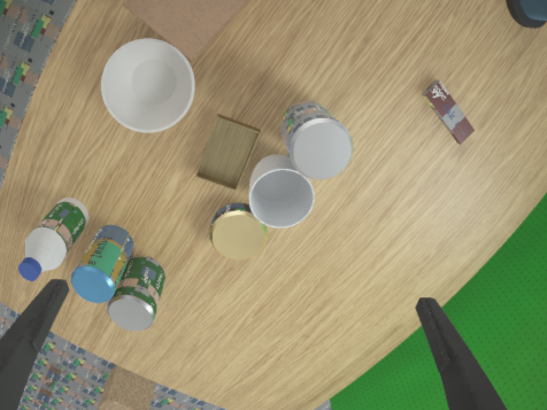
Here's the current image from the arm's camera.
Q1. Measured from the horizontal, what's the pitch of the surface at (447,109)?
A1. 0°

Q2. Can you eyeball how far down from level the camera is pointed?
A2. 63°

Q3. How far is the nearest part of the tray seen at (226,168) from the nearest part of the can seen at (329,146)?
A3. 1 in

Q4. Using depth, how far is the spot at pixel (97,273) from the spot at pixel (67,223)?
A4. 4 in

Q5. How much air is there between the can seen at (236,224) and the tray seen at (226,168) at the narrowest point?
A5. 1 in

